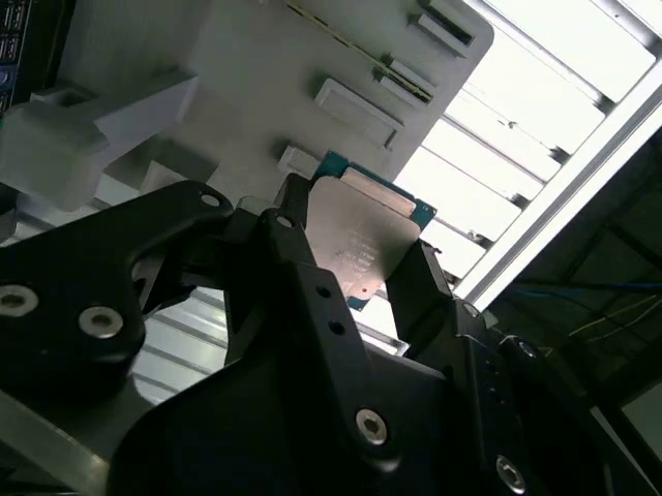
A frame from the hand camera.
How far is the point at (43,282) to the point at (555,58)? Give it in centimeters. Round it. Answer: 29cm
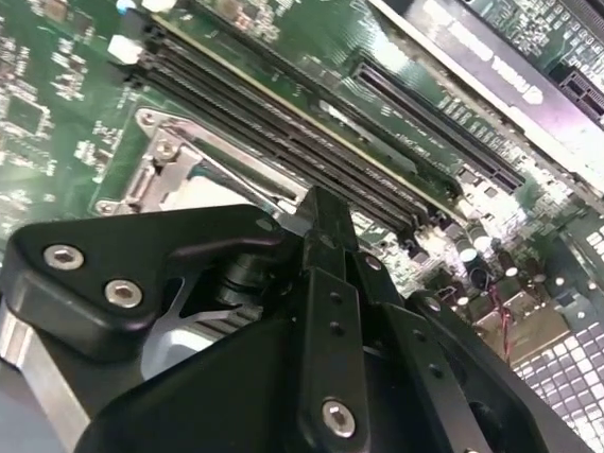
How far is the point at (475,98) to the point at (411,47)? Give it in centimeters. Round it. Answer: 2cm
